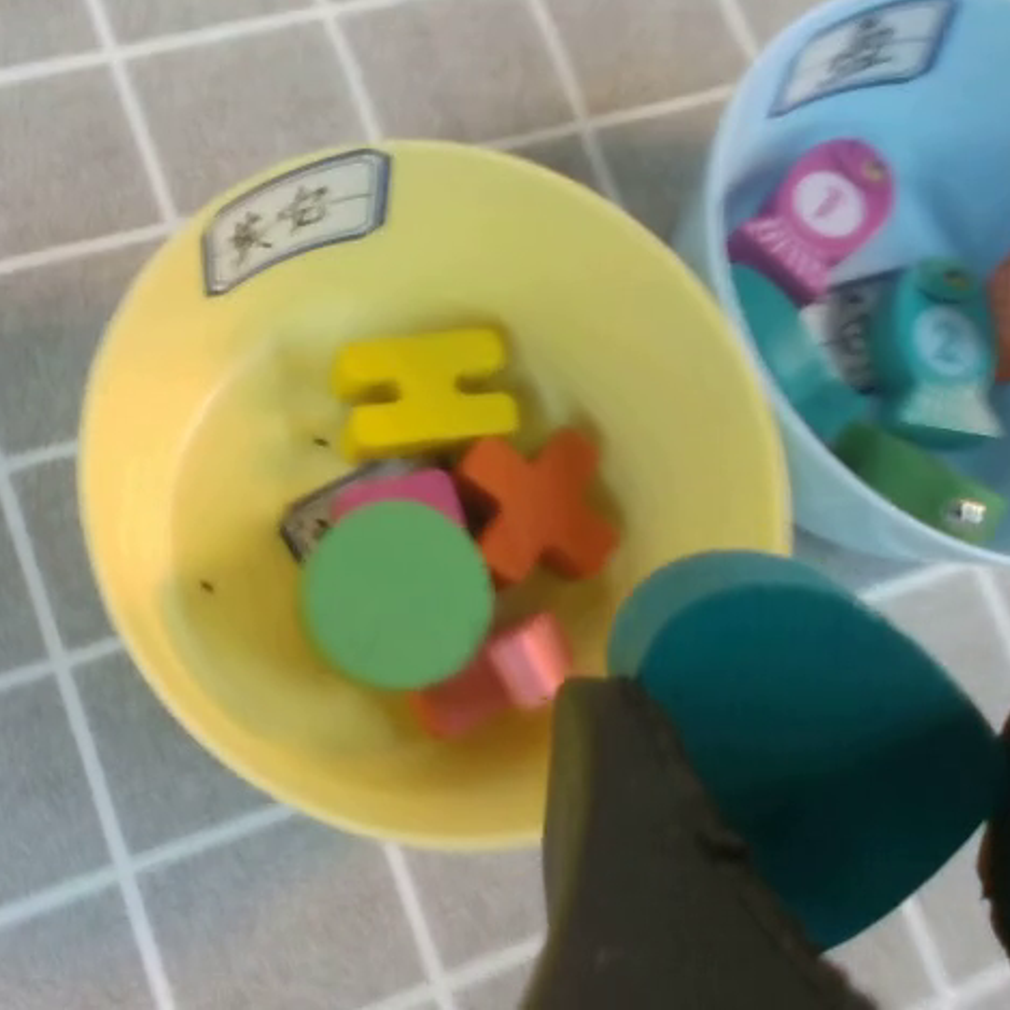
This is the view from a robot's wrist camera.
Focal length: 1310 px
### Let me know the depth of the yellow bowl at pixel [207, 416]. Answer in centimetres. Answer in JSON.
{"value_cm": 25.0}

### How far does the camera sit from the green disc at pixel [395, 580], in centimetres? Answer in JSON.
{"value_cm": 23.3}

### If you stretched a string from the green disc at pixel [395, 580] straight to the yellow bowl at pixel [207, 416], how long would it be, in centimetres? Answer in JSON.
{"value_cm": 5.0}

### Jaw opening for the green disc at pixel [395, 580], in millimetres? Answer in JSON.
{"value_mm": 34}

